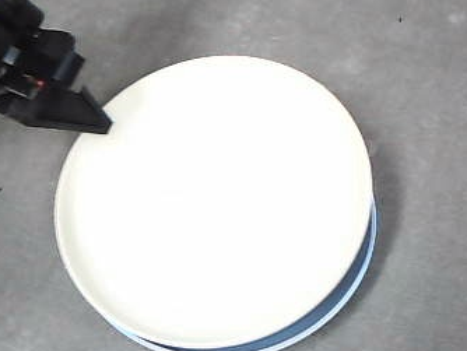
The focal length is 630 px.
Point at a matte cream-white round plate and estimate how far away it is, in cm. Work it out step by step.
Position in the image: (211, 220)
Edge pixels: (113, 322), (317, 83)
Size in the image = sqrt((317 - 113)**2 + (322 - 83)**2) = 314 px
Real size ~ 20.1 cm
Distance = focal length * real size / size in the image = 630 * 20.1 / 314 = 40.3 cm
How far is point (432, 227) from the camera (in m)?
0.41
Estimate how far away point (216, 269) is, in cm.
39.9
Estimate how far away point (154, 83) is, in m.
0.45
